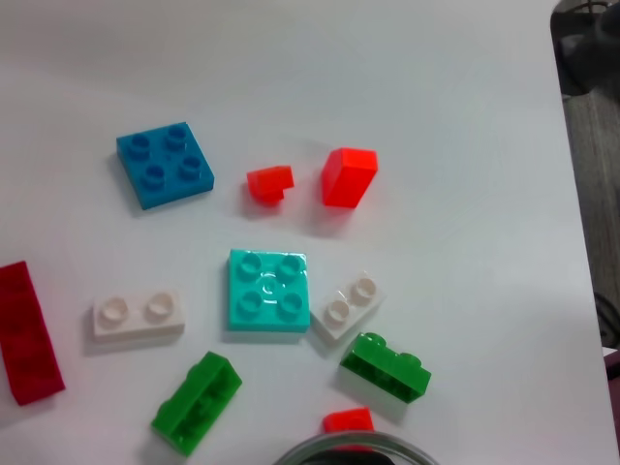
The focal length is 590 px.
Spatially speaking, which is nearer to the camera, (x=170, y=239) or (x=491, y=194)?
(x=170, y=239)

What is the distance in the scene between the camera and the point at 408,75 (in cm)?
31.9

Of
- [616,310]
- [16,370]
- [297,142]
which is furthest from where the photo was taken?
[616,310]

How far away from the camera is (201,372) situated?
0.205 metres

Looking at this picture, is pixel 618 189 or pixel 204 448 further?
pixel 618 189

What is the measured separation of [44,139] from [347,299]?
0.469 ft

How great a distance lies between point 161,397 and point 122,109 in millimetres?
130

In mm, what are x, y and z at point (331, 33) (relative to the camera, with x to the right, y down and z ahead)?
(15, -110, 320)

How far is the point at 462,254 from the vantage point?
0.893 feet

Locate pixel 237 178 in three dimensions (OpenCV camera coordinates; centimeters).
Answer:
(-2.9, -2.6, 26.3)

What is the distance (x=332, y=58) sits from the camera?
312mm

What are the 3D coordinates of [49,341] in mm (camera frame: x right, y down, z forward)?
(-86, 36, 202)

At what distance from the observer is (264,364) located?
0.226m

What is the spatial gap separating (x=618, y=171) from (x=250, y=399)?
4.739ft

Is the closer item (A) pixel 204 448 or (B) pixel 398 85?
(A) pixel 204 448

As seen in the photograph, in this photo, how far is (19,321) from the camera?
0.678 feet

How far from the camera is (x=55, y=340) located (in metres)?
0.212

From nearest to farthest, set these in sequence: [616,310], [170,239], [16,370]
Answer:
[16,370], [170,239], [616,310]

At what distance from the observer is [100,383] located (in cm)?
20.9

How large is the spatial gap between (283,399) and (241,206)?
0.084 meters

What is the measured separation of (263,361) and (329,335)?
28mm

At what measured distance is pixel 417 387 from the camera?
22.1 centimetres

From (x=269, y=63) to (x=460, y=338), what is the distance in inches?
6.41
